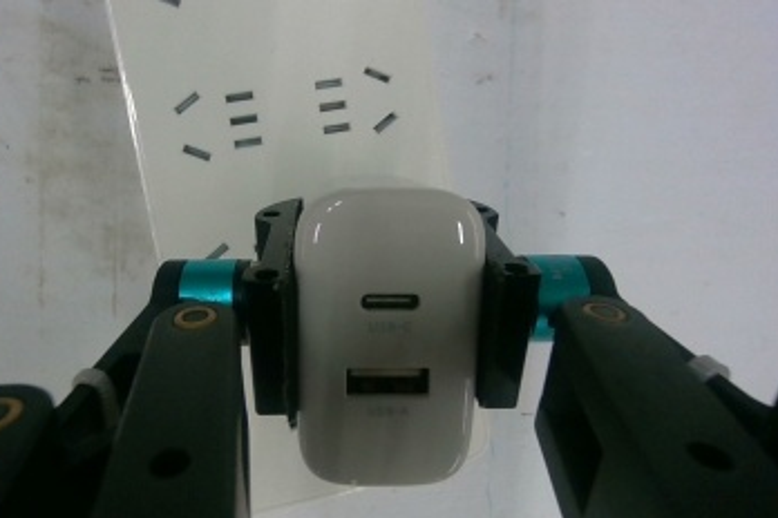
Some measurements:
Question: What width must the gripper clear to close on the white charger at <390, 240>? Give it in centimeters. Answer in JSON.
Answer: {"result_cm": 3}

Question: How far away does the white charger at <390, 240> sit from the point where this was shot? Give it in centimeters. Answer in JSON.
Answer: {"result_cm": 9}

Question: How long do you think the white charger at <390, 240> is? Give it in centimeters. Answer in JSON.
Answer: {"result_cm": 6}

